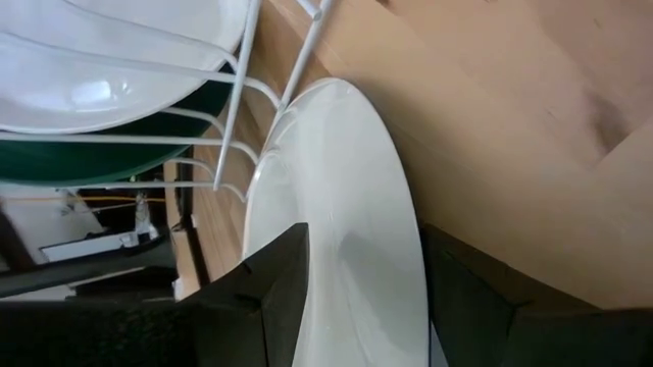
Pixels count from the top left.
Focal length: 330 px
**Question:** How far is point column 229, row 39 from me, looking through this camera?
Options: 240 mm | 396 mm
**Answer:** 240 mm

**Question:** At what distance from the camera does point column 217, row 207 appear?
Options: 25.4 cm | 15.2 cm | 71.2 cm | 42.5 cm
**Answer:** 42.5 cm

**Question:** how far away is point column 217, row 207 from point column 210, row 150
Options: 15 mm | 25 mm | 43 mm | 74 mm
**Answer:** 74 mm

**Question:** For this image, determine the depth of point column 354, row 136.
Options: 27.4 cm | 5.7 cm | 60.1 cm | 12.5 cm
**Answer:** 12.5 cm

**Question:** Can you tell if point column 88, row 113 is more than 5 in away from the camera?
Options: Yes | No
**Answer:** Yes

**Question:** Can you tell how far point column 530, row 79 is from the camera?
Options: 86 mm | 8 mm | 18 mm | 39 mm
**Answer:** 86 mm

